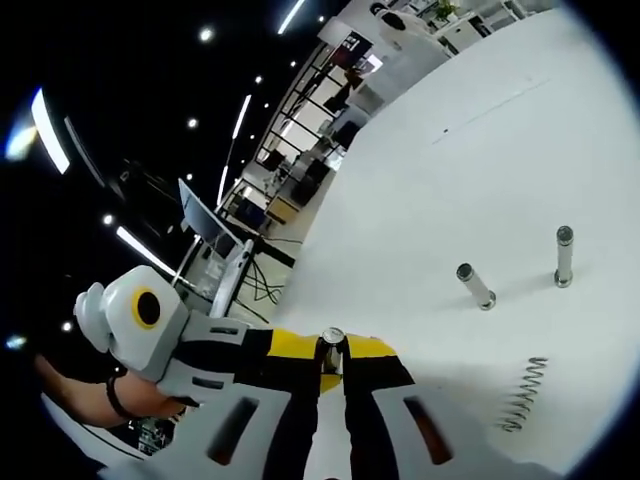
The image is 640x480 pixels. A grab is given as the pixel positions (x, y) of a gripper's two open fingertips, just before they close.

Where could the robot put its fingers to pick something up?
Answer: [[464, 297], [492, 278]]

